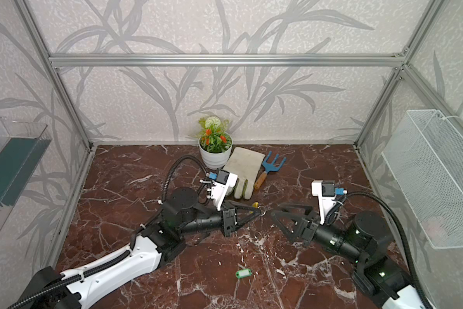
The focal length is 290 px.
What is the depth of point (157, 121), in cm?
119.9
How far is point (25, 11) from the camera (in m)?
0.83
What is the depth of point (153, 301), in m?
0.83
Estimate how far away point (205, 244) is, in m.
0.95
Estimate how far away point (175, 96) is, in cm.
111.1
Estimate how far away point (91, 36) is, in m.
0.93
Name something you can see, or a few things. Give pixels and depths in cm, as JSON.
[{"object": "green key tag", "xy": [241, 273], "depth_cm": 87.9}, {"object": "white pot with plant", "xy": [215, 141], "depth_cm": 102.8}, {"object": "aluminium frame rail", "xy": [55, 59], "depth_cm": 95.9}, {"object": "white wire mesh basket", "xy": [448, 204], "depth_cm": 79.7}]
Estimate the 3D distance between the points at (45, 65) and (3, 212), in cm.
55.7
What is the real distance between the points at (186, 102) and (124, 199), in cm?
44.4
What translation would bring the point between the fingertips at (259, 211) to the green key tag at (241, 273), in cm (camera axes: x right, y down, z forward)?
-2.2, 22.0, 19.0
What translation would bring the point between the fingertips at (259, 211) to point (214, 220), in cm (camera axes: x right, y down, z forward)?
-10.9, 1.2, -4.6
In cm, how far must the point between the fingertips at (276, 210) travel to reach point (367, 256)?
21.0
